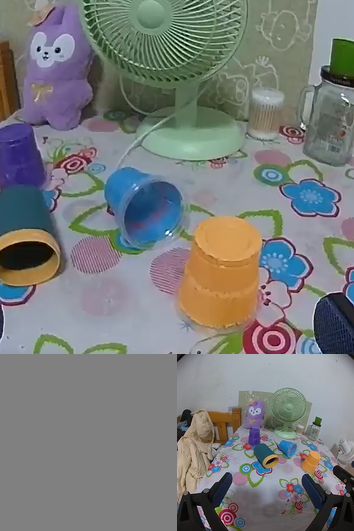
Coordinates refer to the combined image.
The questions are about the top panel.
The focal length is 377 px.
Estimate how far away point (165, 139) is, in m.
0.558
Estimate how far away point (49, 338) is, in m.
0.289
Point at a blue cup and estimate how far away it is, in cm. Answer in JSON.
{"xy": [144, 208], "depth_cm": 42.0}
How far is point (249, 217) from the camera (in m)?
0.430
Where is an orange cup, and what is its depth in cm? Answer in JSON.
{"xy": [223, 270], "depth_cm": 26.5}
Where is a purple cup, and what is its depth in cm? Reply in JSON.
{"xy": [19, 155], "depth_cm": 43.9}
